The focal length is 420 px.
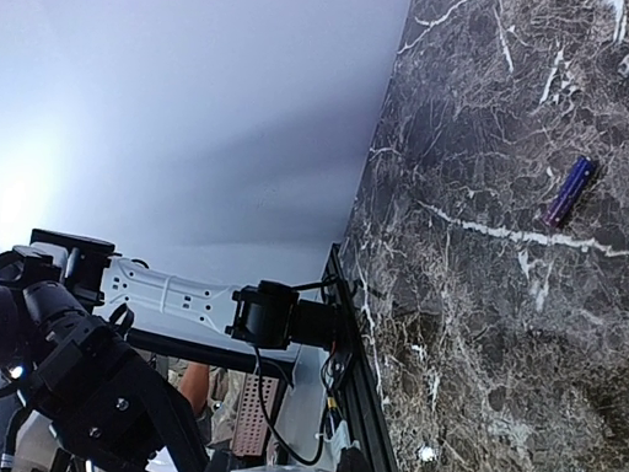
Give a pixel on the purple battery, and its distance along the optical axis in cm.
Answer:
[569, 189], 19.3 cm

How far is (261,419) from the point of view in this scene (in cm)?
93.7

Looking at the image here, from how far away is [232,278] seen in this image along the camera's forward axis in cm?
78.5

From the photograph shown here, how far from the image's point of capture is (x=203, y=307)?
0.527 m

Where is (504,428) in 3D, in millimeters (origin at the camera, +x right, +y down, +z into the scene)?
(110, 108, 207)

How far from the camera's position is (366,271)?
53.9 centimetres

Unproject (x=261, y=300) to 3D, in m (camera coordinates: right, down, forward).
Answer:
(-0.068, 0.082, 0.528)

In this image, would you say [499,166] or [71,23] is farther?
[71,23]

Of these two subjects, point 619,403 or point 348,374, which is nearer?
point 619,403

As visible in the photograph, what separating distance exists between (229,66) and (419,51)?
31.3cm

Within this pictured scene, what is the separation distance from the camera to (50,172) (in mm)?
681

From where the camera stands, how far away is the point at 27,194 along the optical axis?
27.18 inches

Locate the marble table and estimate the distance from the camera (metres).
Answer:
(482, 364), 0.249 metres

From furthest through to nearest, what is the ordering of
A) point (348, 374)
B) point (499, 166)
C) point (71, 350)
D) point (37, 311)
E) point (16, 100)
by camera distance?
point (16, 100) > point (348, 374) > point (499, 166) > point (37, 311) > point (71, 350)

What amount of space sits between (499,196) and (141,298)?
1.476 feet

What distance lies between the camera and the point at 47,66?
61.1cm

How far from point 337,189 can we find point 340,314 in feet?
0.809

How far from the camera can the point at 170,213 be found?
731 millimetres

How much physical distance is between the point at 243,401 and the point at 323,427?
45.0 centimetres
